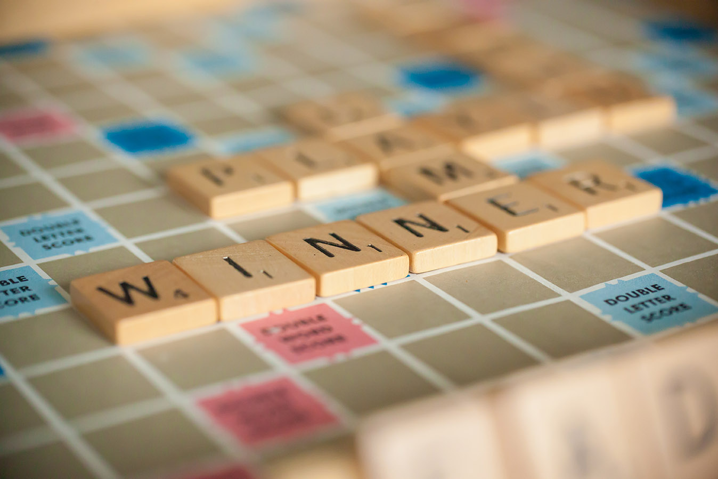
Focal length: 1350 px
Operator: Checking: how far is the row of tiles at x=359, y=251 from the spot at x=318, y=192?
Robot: The 3D distance between the row of tiles at x=359, y=251 and the spot at x=318, y=192 comes to 35 millimeters.
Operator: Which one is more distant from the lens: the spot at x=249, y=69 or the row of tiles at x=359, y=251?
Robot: Comparing how far the spot at x=249, y=69 and the row of tiles at x=359, y=251 are from the camera, the farther is the spot at x=249, y=69.
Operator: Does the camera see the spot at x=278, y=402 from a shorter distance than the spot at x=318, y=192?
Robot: Yes
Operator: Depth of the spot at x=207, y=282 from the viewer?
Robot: The camera sees the spot at x=207, y=282 at a depth of 224 millimeters.
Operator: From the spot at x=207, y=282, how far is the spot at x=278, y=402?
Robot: Taking depth into account, the spot at x=207, y=282 and the spot at x=278, y=402 are 30 millimeters apart.
